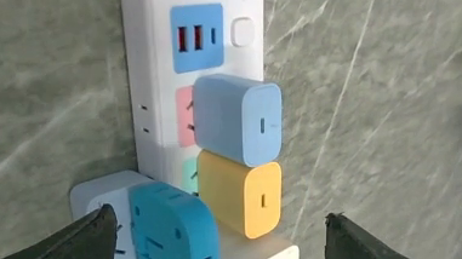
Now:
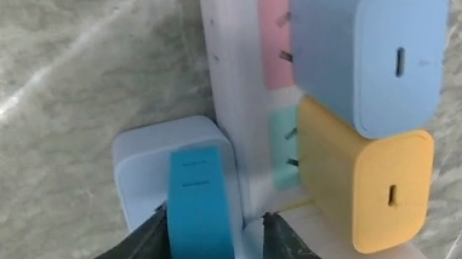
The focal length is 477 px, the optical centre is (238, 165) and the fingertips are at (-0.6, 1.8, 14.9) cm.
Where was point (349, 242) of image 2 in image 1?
[243, 233]
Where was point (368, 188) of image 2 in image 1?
[251, 197]
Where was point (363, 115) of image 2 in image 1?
[247, 154]
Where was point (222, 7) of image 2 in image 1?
[156, 99]
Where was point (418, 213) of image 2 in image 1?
[277, 211]
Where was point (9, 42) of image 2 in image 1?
[5, 124]
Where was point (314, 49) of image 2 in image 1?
[212, 121]
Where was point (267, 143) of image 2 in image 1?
[180, 182]
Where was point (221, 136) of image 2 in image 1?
[151, 179]
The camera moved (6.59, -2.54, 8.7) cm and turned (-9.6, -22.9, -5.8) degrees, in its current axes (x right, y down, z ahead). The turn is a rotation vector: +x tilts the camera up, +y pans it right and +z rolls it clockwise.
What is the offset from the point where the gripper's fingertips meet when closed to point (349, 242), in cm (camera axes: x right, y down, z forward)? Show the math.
Match in image 1: (243, 233)
Lens distortion: small
With the camera's turn undone = (243, 233) rotated by (9.6, 22.9, 5.8) degrees = (441, 165)
Disparity in x = 441 - 349 = 92 px
Pixels from centre = 441 - 238 = 203 px
Depth = (focal length * move right - pixels from centre * move ahead) / disparity = (477 * 6.59 - 203 * 8.7) / 92 = (3143.43 - 1766.1) / 92 = 1377.33 / 92 = 15.0 cm
Right of the camera = (x - centre x) * depth / focal length = (349 - 238) * 15.0 / 477 = 3.5 cm
Down from the camera = (y - centre y) * depth / focal length = (242 - 165) * 15.0 / 477 = 2.4 cm
From the fingertips = (right, down, depth) - fingertips = (3.5, 2.4, 15.0) - (-0.6, 1.8, 14.9) = (4.1, 0.6, 0.1) cm
Between the fingers? maybe
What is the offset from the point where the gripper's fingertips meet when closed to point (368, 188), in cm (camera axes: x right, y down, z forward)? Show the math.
Match in image 1: (251, 197)
Lens distortion: small
With the camera's turn undone = (251, 197) rotated by (9.6, 22.9, 5.8) degrees = (456, 127)
Disparity in x = 456 - 368 = 88 px
Pixels from centre = 456 - 238 = 218 px
Depth = (focal length * move right - pixels from centre * move ahead) / disparity = (477 * 6.59 - 218 * 8.7) / 88 = (3143.43 - 1896.6) / 88 = 1246.83 / 88 = 14.2 cm
Right of the camera = (x - centre x) * depth / focal length = (368 - 238) * 14.2 / 477 = 3.9 cm
Down from the camera = (y - centre y) * depth / focal length = (188 - 165) * 14.2 / 477 = 0.7 cm
From the fingertips = (right, down, depth) - fingertips = (3.9, 0.7, 14.2) - (-0.6, 1.8, 14.9) = (4.5, -1.1, -0.7) cm
Between the fingers? maybe
